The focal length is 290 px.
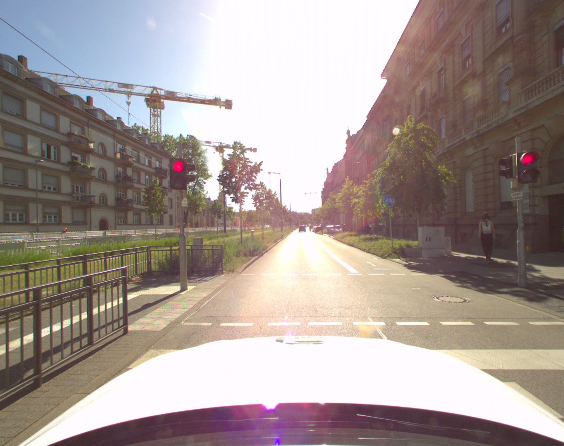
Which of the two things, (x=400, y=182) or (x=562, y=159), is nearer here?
(x=562, y=159)

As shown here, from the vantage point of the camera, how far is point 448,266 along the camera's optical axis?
1034cm

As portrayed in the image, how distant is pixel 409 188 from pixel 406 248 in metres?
2.96

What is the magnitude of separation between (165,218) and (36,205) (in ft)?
86.2

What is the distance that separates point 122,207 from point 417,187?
127 feet

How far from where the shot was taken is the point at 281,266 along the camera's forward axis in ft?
37.0

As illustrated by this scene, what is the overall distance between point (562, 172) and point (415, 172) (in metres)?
5.76

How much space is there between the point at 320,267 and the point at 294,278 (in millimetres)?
2426

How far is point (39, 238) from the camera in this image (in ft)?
61.8

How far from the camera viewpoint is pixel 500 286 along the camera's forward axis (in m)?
6.89

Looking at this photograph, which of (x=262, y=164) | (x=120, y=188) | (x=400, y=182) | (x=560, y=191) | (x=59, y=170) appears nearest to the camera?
(x=560, y=191)

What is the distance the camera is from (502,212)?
14950mm

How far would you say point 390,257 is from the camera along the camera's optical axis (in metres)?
13.9

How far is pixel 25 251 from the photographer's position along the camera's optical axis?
15.5 metres

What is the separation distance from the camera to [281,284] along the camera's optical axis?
7.82 metres

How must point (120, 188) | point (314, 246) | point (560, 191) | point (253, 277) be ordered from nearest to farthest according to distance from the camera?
point (253, 277) < point (560, 191) < point (314, 246) < point (120, 188)

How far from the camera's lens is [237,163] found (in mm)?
16591

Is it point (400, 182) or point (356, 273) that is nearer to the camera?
point (356, 273)

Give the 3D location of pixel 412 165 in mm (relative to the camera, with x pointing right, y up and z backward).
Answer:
(7025, 3047, -15380)

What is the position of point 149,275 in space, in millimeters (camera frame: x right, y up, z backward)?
(-4223, -1687, -9654)

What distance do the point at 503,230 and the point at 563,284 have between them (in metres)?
9.25

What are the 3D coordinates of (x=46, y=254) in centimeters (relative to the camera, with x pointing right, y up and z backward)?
(-1138, -149, -1483)
